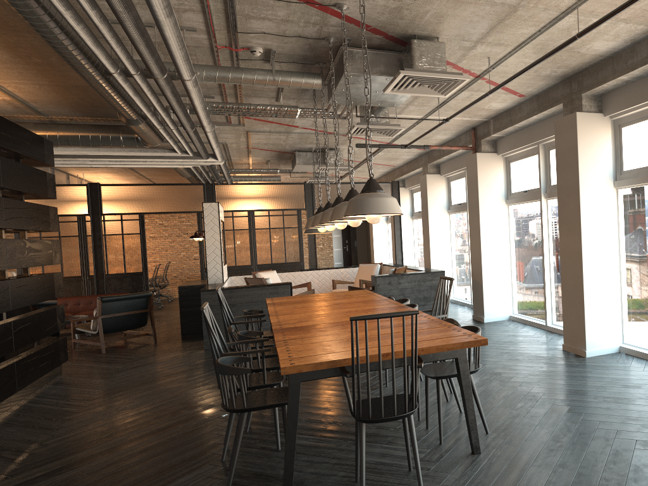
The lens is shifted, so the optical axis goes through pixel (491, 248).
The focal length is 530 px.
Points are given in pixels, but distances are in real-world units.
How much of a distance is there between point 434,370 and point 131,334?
767cm

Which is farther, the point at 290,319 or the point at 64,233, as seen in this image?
the point at 64,233

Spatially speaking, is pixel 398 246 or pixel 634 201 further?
pixel 398 246

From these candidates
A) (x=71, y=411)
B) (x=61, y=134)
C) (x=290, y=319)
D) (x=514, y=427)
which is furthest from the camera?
(x=61, y=134)

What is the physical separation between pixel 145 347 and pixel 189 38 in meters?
5.31

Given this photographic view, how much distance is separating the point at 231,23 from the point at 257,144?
5.36 m

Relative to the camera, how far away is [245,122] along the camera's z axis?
7.26 m

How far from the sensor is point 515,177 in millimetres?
8300

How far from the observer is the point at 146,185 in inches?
412

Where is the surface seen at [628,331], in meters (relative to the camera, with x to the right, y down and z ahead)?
(1.56, 0.93, 5.93)

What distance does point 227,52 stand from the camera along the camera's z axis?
4.60 meters

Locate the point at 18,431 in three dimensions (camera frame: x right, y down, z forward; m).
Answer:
(-3.81, 1.48, 4.25)

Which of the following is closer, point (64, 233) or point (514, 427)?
point (514, 427)

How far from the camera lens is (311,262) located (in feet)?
38.7

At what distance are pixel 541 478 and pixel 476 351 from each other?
3.23ft

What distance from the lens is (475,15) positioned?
4.07 meters

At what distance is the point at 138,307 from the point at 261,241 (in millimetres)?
4623

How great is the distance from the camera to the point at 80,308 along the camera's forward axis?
948 cm

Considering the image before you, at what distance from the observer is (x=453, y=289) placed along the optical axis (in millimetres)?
11094

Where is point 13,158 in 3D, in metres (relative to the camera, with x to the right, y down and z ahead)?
(-5.05, -0.95, 5.57)

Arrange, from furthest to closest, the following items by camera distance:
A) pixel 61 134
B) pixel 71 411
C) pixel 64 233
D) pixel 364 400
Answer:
pixel 64 233 > pixel 61 134 > pixel 71 411 > pixel 364 400

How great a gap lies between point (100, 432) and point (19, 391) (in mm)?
1820

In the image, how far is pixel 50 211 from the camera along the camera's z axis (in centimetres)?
604
